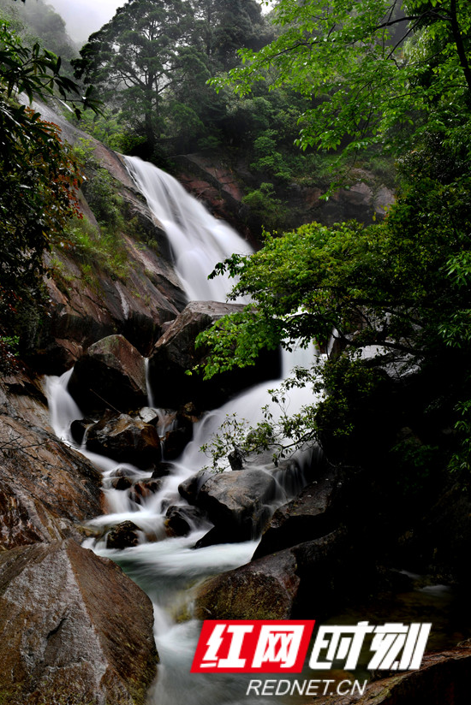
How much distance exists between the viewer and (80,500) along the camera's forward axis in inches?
314

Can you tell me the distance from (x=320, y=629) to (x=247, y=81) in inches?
285

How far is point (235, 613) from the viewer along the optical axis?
5.28m

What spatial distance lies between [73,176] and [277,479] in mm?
5996

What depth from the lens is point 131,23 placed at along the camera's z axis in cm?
2091

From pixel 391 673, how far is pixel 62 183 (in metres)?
5.72

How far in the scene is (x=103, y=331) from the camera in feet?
43.5

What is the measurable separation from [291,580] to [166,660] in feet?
5.75

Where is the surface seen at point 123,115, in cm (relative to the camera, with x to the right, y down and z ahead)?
(-589, -1254, 2302)

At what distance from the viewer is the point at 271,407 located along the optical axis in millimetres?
11926

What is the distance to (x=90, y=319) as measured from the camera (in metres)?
12.8

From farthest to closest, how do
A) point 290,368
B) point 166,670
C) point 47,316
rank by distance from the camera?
point 290,368
point 47,316
point 166,670

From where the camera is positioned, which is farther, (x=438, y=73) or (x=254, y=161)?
(x=254, y=161)

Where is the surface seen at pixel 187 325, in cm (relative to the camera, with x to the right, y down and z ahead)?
(-136, -77, 1234)

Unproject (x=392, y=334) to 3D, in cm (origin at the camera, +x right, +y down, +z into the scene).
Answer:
(251, -28, 692)

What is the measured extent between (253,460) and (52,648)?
18.6 feet

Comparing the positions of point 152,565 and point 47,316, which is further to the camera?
point 47,316

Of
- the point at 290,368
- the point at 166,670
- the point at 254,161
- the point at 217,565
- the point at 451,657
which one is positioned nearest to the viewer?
the point at 451,657

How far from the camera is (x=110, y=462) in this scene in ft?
33.3

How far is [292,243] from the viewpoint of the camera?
20.3 ft

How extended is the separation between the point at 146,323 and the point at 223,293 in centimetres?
484

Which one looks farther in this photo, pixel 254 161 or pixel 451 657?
pixel 254 161

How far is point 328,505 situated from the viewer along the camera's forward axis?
6.71 meters
